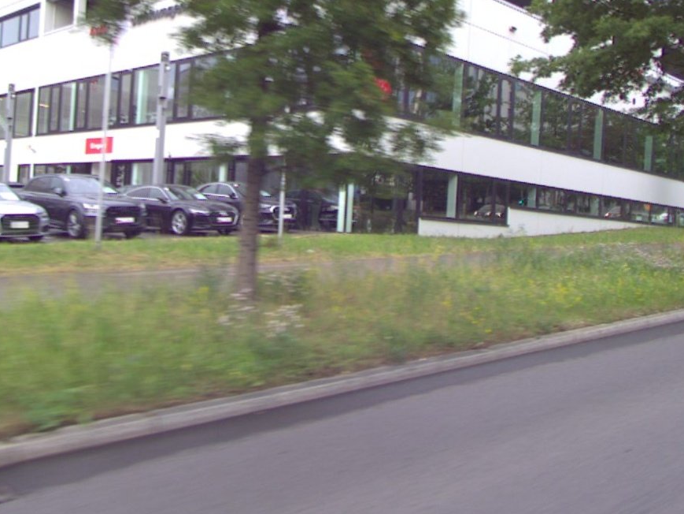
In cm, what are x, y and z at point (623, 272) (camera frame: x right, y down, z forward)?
(492, 24, 1487)

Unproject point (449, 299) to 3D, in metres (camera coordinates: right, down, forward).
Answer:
(1.33, 0.50, 10.30)

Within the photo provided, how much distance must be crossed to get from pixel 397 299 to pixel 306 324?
1.87 m

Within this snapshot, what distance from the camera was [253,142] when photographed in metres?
7.16

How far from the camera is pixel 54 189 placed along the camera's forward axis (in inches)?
803

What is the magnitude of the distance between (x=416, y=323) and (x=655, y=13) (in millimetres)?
10500

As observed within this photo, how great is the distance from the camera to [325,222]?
27822mm

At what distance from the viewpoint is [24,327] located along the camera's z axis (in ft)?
19.3

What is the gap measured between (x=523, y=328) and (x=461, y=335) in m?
1.19

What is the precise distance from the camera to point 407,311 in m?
9.05

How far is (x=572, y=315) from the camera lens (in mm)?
10586

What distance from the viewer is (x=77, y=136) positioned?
3641 cm

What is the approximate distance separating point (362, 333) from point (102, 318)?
2.59 m

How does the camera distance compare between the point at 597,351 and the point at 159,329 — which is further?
the point at 597,351

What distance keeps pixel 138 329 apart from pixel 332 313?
8.47 ft

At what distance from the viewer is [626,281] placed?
535 inches

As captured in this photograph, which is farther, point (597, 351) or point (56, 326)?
point (597, 351)

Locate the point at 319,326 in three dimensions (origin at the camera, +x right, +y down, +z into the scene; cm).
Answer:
(-26, 69, 823)

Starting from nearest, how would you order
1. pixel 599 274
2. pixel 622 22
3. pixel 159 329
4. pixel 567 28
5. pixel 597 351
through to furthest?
pixel 159 329
pixel 597 351
pixel 599 274
pixel 622 22
pixel 567 28

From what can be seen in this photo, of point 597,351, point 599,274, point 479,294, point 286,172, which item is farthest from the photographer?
point 599,274

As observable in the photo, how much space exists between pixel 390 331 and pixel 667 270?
361 inches

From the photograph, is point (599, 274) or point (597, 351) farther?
point (599, 274)

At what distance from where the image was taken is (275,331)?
7810mm
